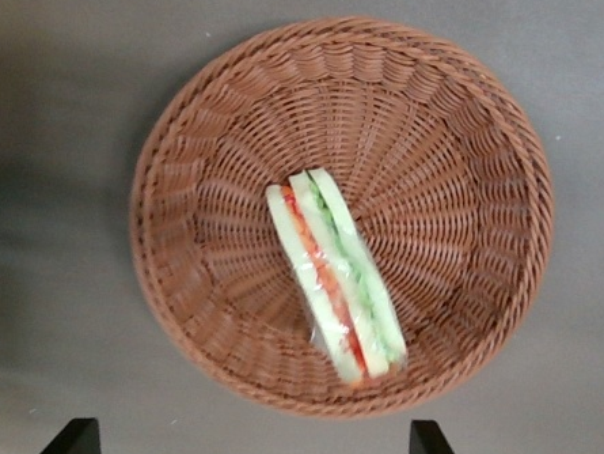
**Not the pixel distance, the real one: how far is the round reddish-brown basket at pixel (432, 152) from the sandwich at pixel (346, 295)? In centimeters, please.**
13.0 cm.

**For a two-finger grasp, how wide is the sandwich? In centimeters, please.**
5.1 cm.

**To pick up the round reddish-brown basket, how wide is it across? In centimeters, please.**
29.1 cm.

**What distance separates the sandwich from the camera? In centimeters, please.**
34.0 cm.

